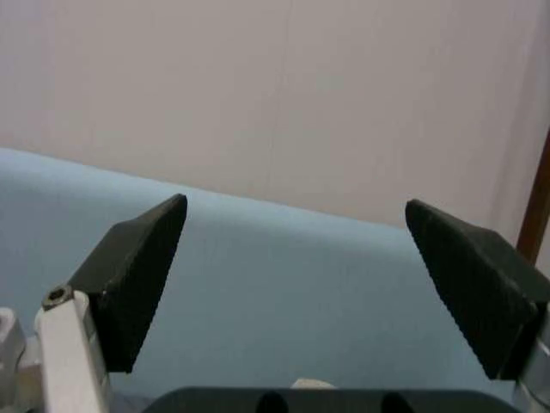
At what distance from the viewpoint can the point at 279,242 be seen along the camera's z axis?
66.9 cm

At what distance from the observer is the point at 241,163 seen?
77.3 cm

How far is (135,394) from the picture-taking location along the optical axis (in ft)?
2.178

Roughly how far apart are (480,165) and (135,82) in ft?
3.339

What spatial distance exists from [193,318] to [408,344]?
0.561 m

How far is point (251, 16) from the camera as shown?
2.362 feet

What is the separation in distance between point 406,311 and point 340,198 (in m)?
0.285

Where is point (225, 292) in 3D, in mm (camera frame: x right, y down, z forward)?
(-112, 152, 667)

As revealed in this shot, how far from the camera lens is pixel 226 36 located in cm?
72.1

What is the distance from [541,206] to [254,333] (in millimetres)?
778

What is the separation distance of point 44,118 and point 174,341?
54.0 centimetres

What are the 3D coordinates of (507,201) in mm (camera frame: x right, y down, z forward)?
(750, -15, 877)

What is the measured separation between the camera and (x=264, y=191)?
792mm

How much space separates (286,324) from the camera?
69.2 cm

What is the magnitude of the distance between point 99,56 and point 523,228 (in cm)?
117.1

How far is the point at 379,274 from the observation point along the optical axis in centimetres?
70.5

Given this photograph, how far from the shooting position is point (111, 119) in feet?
2.362

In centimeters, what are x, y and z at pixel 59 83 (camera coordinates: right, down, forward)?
(-53.7, -23.5, 69.5)
